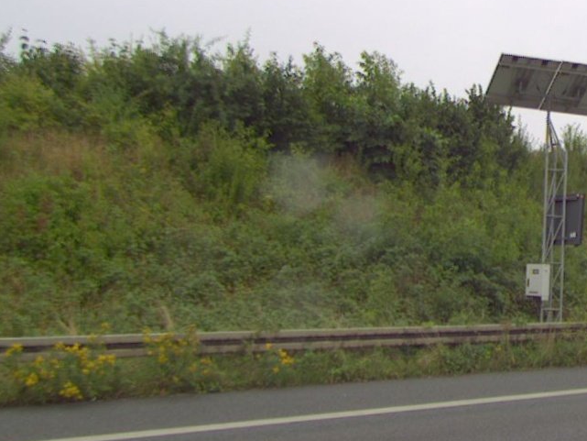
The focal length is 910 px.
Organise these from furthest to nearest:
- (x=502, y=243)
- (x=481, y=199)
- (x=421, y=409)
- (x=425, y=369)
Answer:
(x=481, y=199) > (x=502, y=243) > (x=425, y=369) > (x=421, y=409)

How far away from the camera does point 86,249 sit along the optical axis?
57.2 ft

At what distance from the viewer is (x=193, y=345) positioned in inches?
507

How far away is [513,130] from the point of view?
29471 mm

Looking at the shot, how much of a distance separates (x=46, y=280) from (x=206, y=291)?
2.72 metres

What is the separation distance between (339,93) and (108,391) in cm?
1586

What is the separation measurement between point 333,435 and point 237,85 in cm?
1623

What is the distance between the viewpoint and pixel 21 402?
38.4ft

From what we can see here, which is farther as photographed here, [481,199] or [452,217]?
[481,199]

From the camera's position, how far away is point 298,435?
8960 mm

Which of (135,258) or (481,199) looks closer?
(135,258)

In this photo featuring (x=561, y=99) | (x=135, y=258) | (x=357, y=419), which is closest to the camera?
(x=357, y=419)

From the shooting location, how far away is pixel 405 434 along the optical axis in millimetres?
8748

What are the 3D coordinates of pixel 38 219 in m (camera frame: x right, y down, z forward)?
(-4.39, 0.02, 17.51)

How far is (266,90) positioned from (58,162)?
5.86 meters

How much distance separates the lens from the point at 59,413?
1062 cm

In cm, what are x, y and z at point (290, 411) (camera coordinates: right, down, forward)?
(-2, 209, 1046)

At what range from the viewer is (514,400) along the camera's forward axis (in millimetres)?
11167

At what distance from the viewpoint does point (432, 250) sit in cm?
2145

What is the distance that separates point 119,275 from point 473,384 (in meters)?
7.26

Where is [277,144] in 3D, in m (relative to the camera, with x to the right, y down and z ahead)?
(-0.33, -1.94, 25.01)

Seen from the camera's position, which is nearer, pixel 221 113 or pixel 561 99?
pixel 561 99

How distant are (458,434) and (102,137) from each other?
15259 mm
